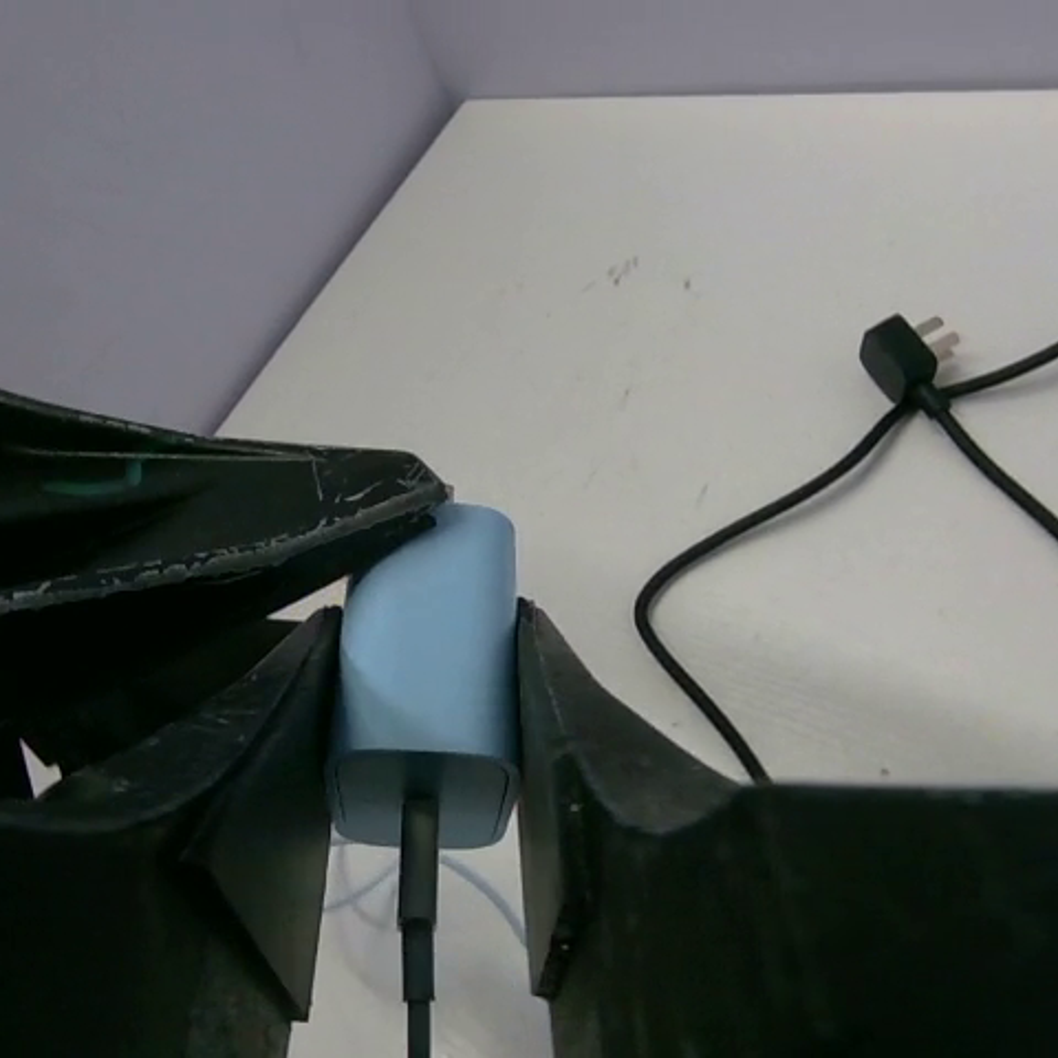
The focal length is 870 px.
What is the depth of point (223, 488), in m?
0.134
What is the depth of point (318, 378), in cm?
63.7
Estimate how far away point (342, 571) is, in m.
0.129
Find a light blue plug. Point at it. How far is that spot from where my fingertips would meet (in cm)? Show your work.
Where the fingertips would meet: pixel (427, 632), depth ≈ 14.9 cm
Light blue plug: pixel (428, 695), depth ≈ 11.9 cm
Ahead = object depth − fingertip depth = 11.9 − 14.9 = -3.0 cm
Right of the fingertips ≈ 0.1 cm
Down from the fingertips ≈ 0.5 cm
Straight-line distance = √(ahead² + right² + down²) = √((-3.0)² + 0.1² + 0.5²) = 3.0 cm
